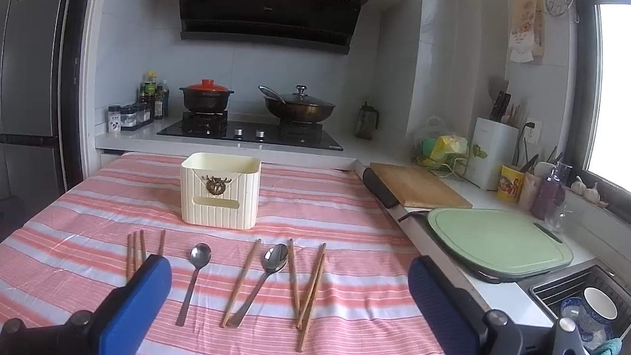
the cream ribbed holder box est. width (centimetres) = 16
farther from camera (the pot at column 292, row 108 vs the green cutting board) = pot
